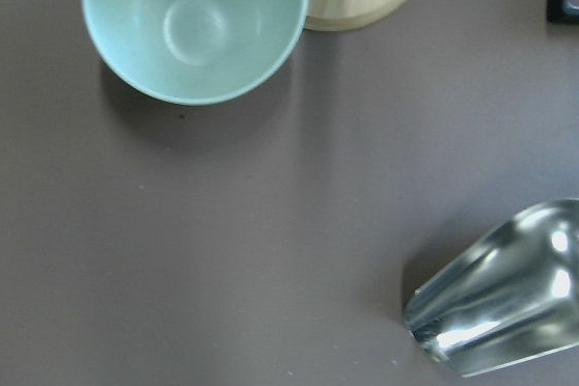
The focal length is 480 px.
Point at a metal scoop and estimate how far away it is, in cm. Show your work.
Position in the image: (501, 306)
Endpoints: (485, 236), (520, 361)
Span in pixels = √((520 - 485)² + (361 - 236)²) = 130 px
Actual span ≈ 8.8 cm
Depth = focal length · actual span / span in pixels = 480 · 8.8 / 130 = 32.5 cm
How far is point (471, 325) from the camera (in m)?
0.323
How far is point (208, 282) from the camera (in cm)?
34.3
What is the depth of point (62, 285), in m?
0.341
